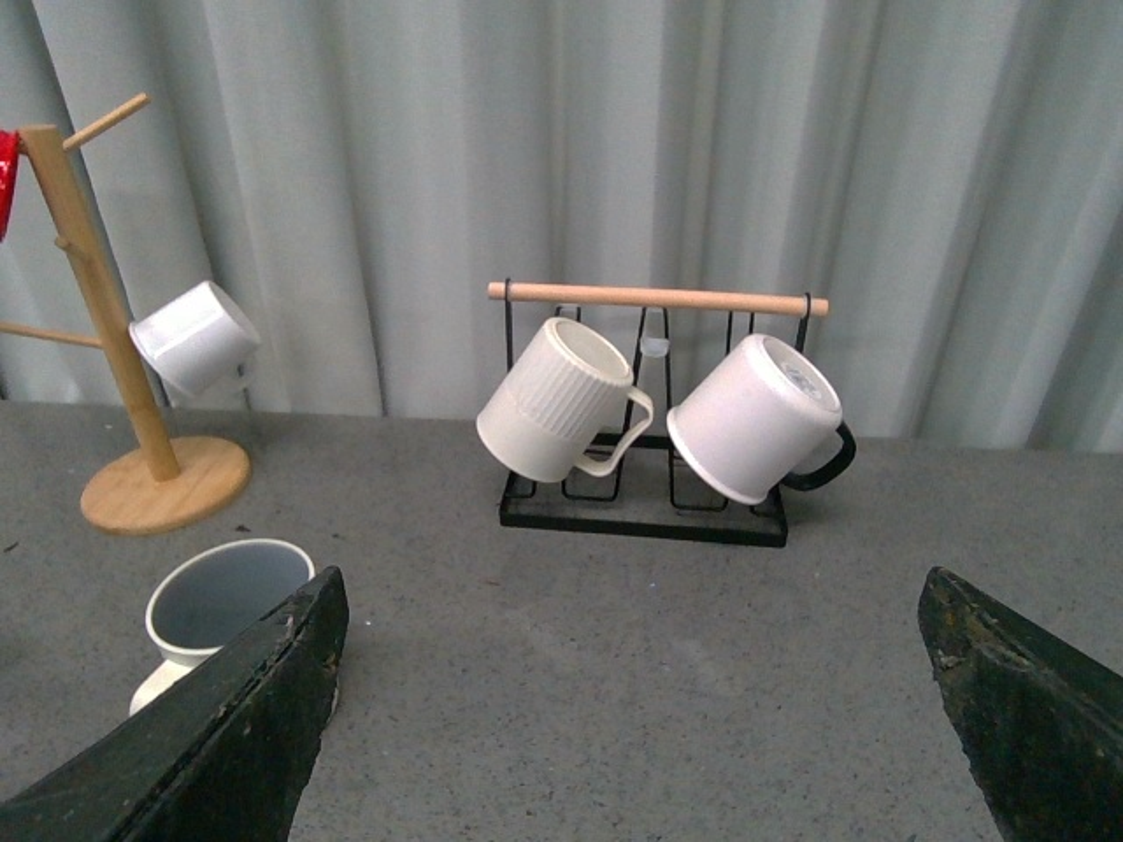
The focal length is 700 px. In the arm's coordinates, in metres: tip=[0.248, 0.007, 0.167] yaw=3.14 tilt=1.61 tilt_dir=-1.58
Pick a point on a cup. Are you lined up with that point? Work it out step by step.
Cup: at (567, 386)
Where the gripper would land if lowered straight down: below the image
Error right in the image ≈ -0.009 m
Error up in the image ≈ 0.350 m
Image right, in the arm's axes = (cos(yaw), sin(yaw)) = (cos(3.14), sin(3.14)) = (-1.000, 0.002)
Image up, in the arm's axes = (-sin(yaw), cos(yaw)) = (-0.002, -1.000)
Move = error right · image right + error up · image up = -0.009 · (-1.000, 0.002) + 0.350 · (-0.002, -1.000) = (0.008, -0.350) m
Target = tip + move = (0.248, 0.007) + (0.008, -0.350) = (0.256, -0.343) m
Length of the move = √(0.008² + (-0.350)²) = 0.350 m
Lined up (within 0.02 m)? 0.350 ≥ 0.02, so no
